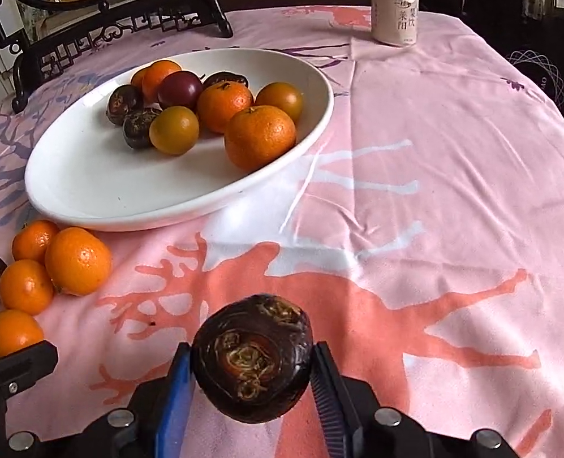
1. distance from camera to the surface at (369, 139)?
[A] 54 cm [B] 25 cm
[B] 25 cm
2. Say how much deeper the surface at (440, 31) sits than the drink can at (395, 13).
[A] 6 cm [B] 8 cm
[B] 8 cm
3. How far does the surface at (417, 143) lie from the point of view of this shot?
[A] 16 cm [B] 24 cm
[B] 24 cm
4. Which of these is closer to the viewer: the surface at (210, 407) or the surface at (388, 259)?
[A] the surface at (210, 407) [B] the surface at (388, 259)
[A] the surface at (210, 407)
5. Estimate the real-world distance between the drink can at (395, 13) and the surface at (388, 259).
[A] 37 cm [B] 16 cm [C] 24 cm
[A] 37 cm
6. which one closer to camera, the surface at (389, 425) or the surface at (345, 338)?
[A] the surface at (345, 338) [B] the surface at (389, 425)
[B] the surface at (389, 425)
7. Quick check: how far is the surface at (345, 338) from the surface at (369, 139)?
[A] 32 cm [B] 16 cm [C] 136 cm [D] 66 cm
[B] 16 cm
